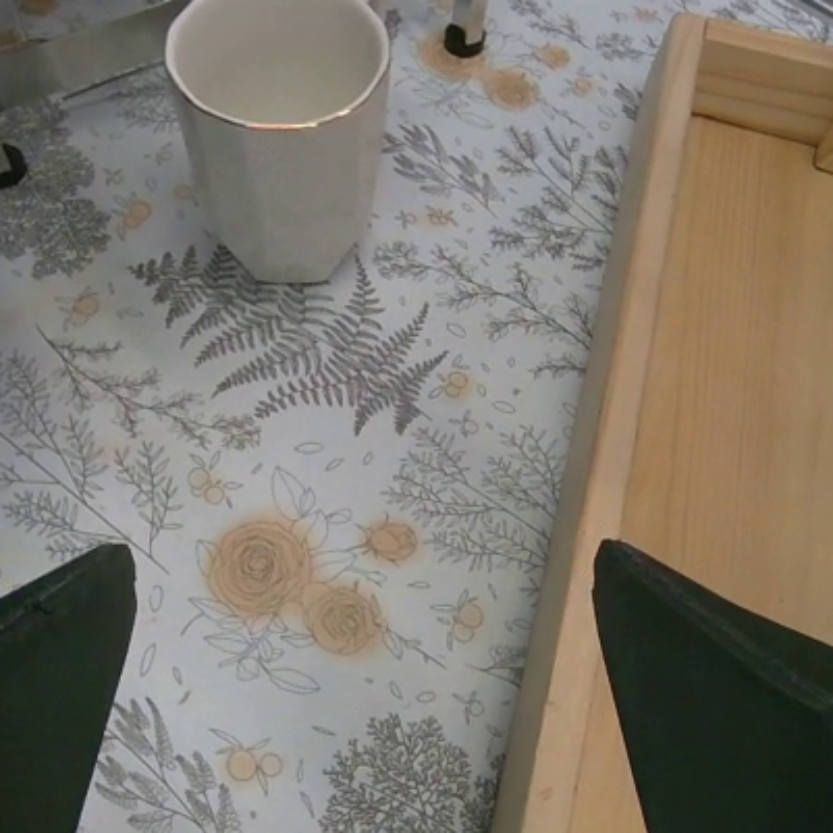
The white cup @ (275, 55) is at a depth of 33 cm.
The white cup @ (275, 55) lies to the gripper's left.
